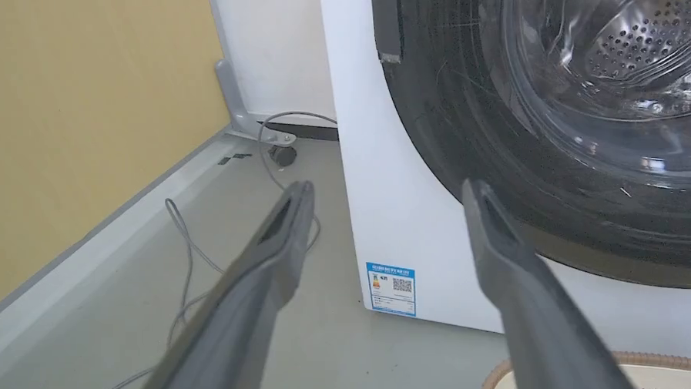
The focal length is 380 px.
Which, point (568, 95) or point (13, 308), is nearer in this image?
point (568, 95)

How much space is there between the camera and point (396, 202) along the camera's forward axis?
437 mm

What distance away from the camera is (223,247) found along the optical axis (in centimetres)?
81.2

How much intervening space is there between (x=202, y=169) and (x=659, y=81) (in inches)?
39.09

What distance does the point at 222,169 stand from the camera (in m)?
1.051

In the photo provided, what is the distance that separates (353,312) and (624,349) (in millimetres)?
398

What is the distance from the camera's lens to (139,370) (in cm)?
62.3

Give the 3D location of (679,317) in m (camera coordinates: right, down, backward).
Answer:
(0.398, 0.151, -0.400)

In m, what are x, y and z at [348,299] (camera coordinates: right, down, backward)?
(0.006, 0.180, -0.662)

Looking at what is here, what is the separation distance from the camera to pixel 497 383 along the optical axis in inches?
14.47

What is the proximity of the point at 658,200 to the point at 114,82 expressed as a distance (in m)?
0.872

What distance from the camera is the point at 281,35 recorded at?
0.916m

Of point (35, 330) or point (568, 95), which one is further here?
point (35, 330)

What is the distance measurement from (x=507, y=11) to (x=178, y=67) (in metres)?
0.784

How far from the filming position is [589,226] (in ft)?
1.087

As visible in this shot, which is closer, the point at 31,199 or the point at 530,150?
the point at 530,150

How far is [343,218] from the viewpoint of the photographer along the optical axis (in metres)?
0.820

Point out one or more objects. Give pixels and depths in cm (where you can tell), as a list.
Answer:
- clear glass bowl [676,32]
- yellow wall [45,93]: 64.1 cm
